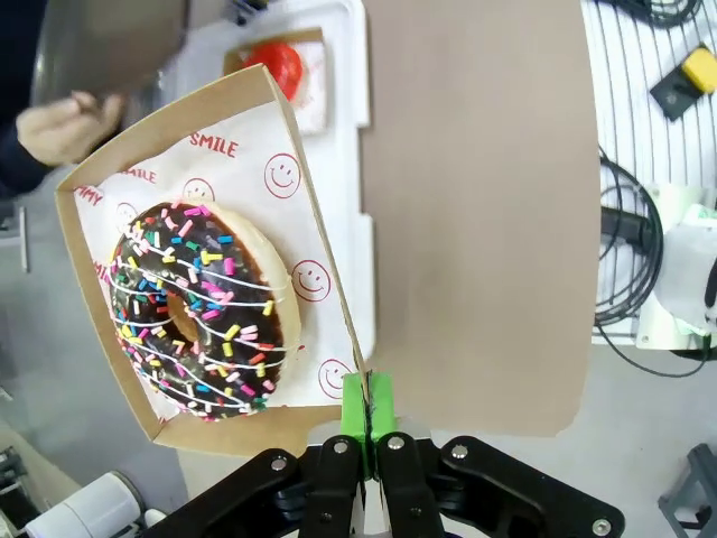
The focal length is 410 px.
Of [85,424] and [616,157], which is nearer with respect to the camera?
[616,157]

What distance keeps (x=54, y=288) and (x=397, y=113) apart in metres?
2.759

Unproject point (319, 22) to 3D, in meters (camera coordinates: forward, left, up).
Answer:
(0.427, 0.047, 0.307)

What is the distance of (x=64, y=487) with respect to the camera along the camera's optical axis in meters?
2.806

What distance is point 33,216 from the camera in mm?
2219

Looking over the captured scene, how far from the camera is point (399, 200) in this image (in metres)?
0.448

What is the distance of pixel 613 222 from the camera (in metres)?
0.463

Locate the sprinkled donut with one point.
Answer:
[203,308]

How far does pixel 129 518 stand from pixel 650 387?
309.7cm

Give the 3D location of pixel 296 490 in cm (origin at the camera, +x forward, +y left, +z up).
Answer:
(9.1, 1.5, -5.4)

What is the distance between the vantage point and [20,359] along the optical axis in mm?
2639

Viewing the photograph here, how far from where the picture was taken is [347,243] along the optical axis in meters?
0.463

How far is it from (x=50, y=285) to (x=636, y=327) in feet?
9.990

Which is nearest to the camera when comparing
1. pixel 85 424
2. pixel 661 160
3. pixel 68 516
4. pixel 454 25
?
pixel 454 25

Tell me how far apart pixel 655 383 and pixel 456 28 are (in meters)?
1.333

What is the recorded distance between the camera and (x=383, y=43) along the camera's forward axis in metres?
0.422

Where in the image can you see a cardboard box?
(248, 430)

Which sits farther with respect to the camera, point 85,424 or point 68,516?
point 85,424

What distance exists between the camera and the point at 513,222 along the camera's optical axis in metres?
0.411
